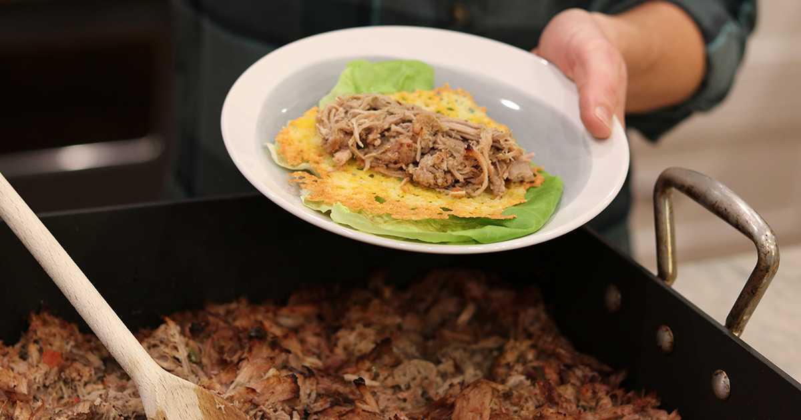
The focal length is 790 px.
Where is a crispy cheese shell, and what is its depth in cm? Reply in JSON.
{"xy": [386, 185], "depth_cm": 44.6}
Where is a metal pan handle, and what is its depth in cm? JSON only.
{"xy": [727, 213], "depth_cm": 39.6}
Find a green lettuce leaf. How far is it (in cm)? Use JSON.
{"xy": [456, 224], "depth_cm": 42.2}
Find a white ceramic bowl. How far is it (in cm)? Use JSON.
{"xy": [455, 65], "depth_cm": 51.9}
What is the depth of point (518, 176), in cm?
45.3
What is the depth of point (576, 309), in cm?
49.3
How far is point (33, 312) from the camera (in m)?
0.44
